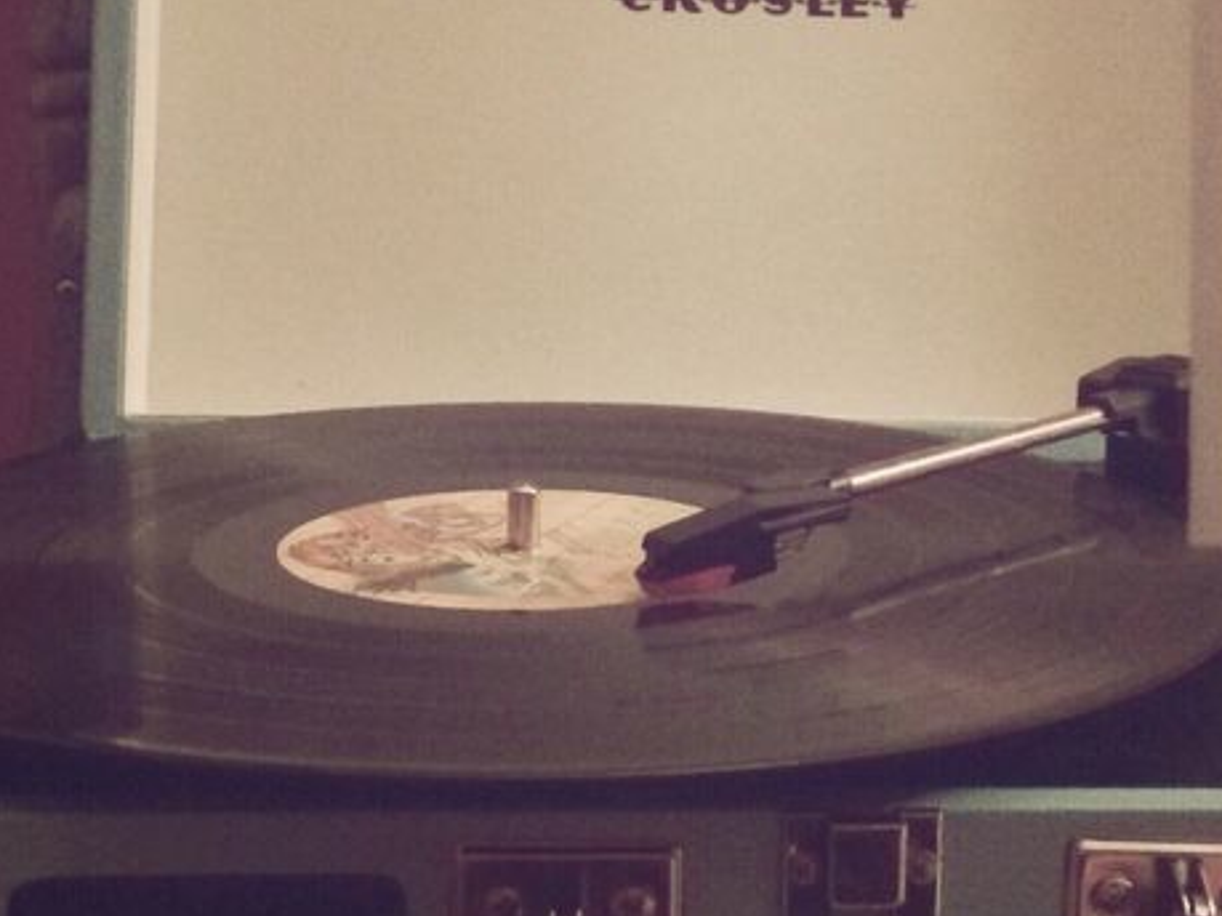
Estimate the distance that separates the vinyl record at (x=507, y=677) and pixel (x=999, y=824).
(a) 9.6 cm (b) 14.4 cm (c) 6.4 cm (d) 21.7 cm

a

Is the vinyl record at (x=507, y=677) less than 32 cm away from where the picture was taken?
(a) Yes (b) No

b

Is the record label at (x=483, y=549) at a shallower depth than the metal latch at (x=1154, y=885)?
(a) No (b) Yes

a

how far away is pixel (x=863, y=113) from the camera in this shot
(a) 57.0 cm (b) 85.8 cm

b

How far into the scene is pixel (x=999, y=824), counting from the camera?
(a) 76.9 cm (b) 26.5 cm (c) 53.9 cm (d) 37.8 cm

c

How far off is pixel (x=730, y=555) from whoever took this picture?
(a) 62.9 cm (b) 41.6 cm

a

